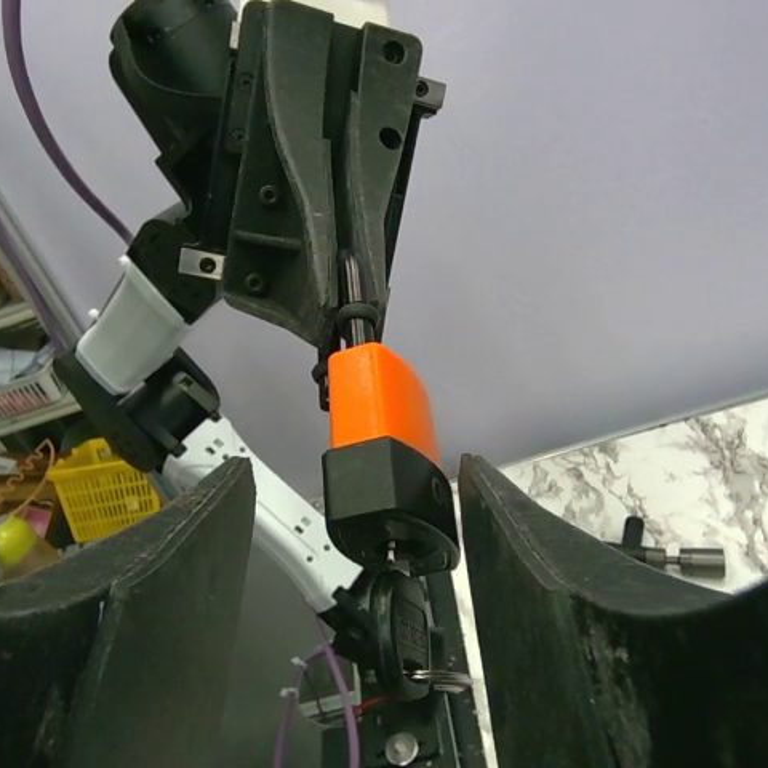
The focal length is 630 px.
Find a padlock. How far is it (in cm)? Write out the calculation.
Position in the image: (378, 408)
Edge pixels: (362, 344), (397, 557)
Apparent size = √((397 − 362)² + (557 − 344)²) = 216 px
Actual size ≈ 4.7 cm
Depth = focal length × actual size / apparent size = 630 × 4.7 / 216 = 13.7 cm
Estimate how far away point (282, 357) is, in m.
0.77
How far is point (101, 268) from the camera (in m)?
0.69
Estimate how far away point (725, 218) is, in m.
0.71
